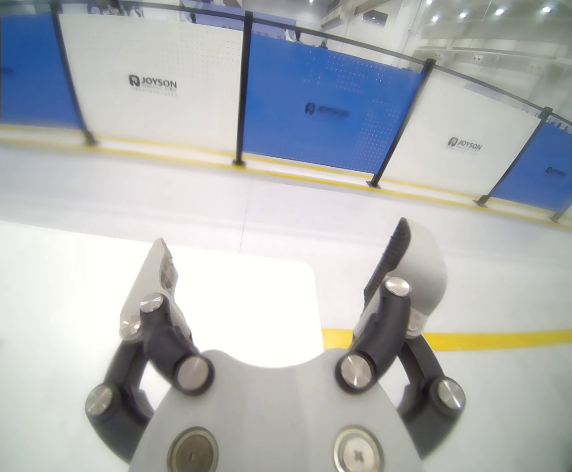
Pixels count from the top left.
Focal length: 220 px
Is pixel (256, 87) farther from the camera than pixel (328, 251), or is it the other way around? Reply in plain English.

Between pixel (256, 87) and pixel (328, 251), the one lying at greater depth is pixel (256, 87).

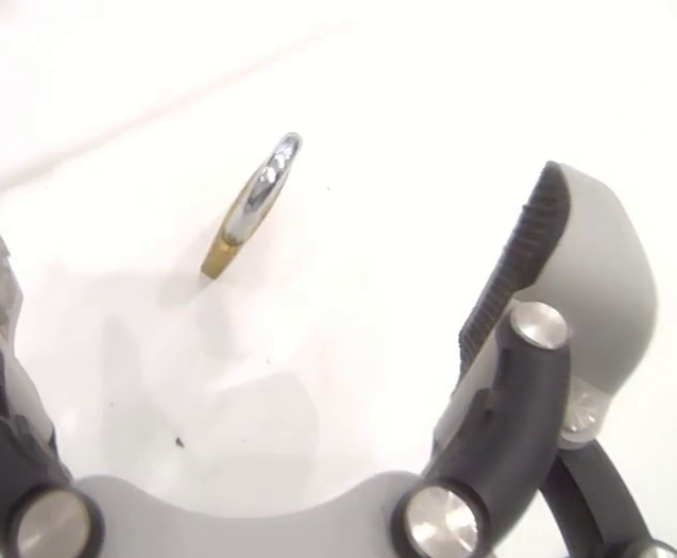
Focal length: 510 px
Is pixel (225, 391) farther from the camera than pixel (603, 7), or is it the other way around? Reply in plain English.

Between pixel (225, 391) and pixel (603, 7), the one lying at greater depth is pixel (603, 7).

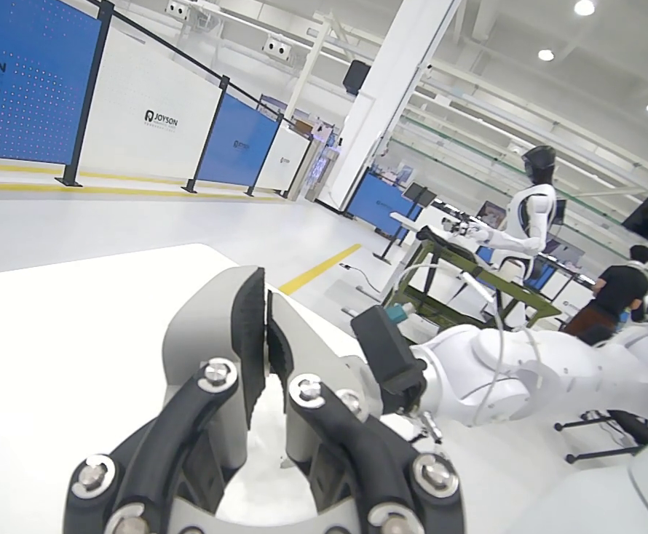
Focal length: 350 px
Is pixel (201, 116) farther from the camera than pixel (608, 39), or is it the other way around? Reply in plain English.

Between pixel (201, 116) and pixel (608, 39), the one lying at greater depth is pixel (608, 39).

